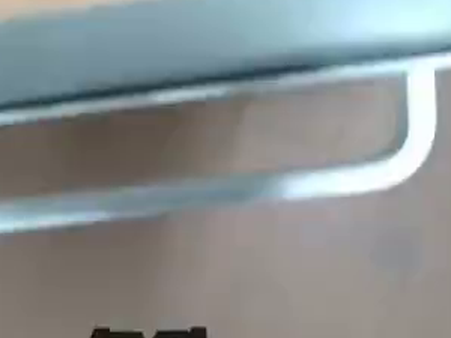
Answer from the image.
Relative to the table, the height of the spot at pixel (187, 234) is 0.0 cm.
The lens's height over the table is 41.7 cm.
